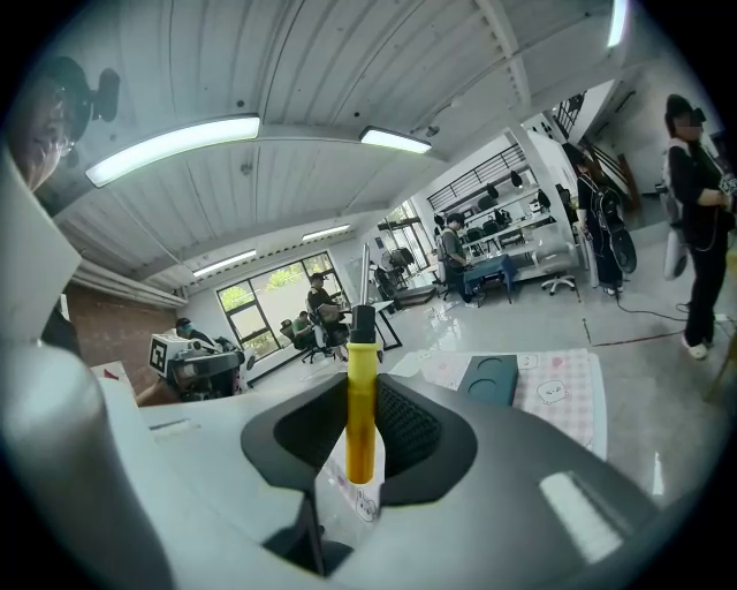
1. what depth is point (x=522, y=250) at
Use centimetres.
~226.3 cm
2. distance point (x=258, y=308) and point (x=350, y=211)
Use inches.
~147.6 in
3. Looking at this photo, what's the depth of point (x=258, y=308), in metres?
~4.680 m
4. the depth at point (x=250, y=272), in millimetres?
~4479 mm
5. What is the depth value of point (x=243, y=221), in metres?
~2.379 m
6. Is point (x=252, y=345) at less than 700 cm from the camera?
yes
